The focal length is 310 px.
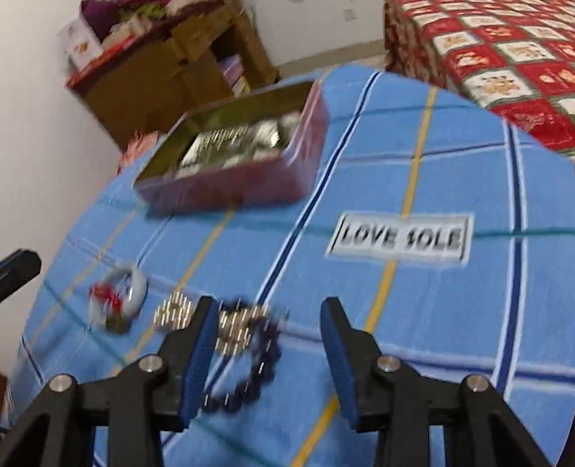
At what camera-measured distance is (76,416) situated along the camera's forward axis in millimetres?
54

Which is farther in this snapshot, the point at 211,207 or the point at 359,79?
the point at 359,79

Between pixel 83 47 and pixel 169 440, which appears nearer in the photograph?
pixel 169 440

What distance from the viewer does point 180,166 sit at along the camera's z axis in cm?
38.5

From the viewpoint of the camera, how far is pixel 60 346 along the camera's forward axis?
0.241 meters

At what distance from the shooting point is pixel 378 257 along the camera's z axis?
7.64 inches

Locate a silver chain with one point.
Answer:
(234, 324)

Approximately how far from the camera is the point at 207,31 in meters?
1.211

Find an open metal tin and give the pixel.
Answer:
[238,155]

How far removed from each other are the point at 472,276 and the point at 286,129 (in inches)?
10.48

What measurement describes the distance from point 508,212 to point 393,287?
0.088 meters

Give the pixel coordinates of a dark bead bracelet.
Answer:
(249, 378)

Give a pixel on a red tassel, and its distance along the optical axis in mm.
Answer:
(113,300), 243 mm

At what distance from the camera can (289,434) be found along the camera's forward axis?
0.449ft

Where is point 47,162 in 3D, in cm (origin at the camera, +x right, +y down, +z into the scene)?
(-103.7, -30.6, 101.9)

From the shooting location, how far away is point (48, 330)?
264 mm

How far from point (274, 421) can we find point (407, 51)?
1.099 meters

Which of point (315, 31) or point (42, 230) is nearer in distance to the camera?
point (42, 230)

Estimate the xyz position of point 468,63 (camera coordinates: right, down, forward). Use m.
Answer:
(0.267, -0.241, 0.340)

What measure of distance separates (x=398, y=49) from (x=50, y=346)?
4.991 ft

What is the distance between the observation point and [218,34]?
1412mm
